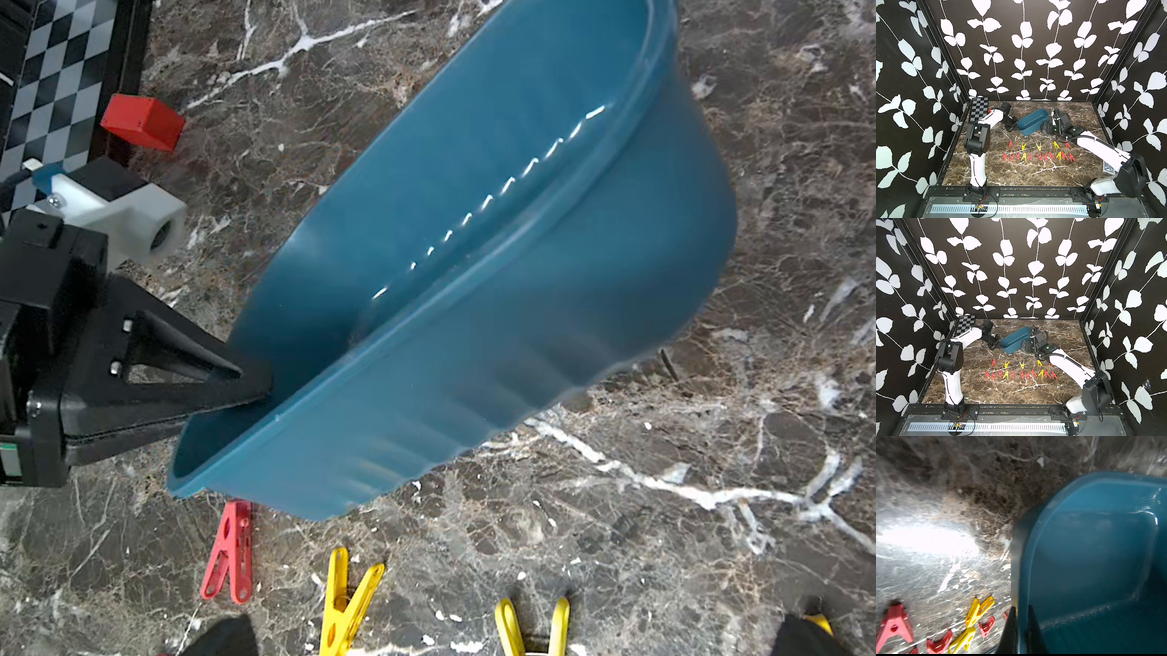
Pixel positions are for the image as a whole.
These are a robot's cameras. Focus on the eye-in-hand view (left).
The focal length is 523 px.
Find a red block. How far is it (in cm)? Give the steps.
Position in the image: (143, 122)
Edges: (107, 105), (179, 137)
Size in the image = √((179 - 107)² + (137 - 105)²) = 79 px
Real size ≈ 6.3 cm
Distance from the camera = focal length · real size / size in the image = 523 · 6.3 / 79 = 41.7 cm
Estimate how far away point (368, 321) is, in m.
0.29
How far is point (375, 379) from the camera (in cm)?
15.8
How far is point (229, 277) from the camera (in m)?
0.39
